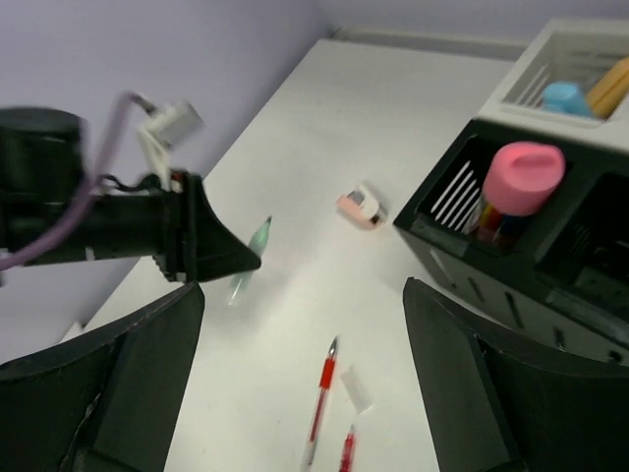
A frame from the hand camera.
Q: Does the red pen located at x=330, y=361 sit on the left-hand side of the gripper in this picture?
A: No
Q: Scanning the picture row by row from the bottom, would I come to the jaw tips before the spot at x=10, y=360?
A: No
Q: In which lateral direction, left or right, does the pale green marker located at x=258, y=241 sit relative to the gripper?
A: Left
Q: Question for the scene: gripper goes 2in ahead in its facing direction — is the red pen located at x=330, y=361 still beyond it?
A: Yes
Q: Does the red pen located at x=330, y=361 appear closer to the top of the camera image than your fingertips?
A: No
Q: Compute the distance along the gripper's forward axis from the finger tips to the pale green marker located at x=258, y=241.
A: Roughly 185mm
